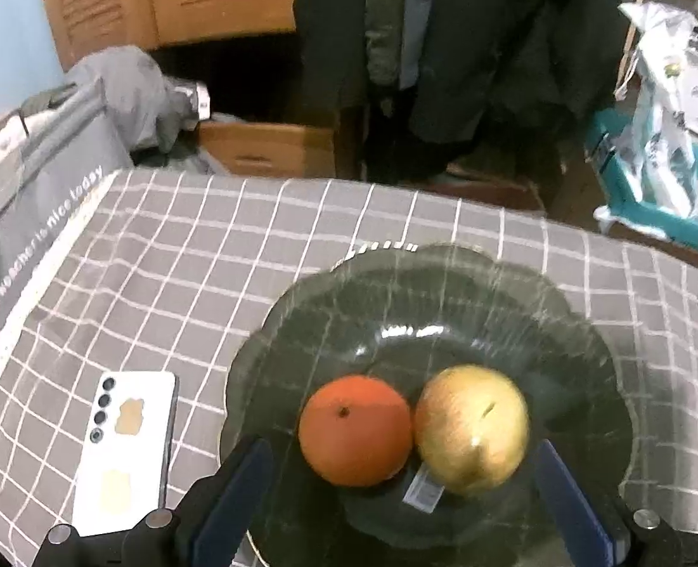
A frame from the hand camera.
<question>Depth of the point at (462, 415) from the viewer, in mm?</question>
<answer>171 millimeters</answer>
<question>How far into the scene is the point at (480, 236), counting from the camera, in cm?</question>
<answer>31.6 centimeters</answer>
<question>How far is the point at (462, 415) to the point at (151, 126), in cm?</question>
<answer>68.9 centimeters</answer>
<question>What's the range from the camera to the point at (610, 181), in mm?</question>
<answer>452 millimeters</answer>
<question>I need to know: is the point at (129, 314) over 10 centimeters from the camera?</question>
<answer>yes</answer>
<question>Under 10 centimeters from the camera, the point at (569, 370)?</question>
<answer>no</answer>
